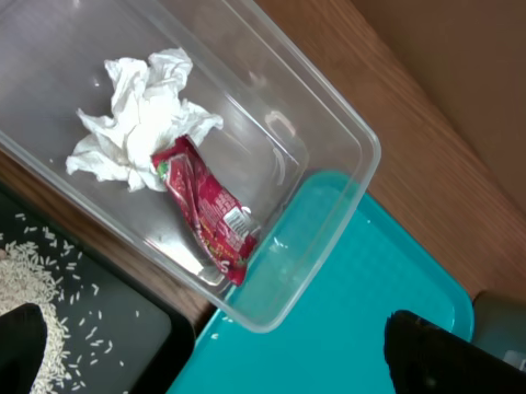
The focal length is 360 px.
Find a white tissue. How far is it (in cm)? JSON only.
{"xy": [153, 119], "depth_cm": 27.6}
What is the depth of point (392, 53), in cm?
44.8
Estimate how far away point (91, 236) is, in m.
0.305
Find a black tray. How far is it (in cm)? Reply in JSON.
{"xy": [151, 337], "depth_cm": 31.7}
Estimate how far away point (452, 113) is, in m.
0.467
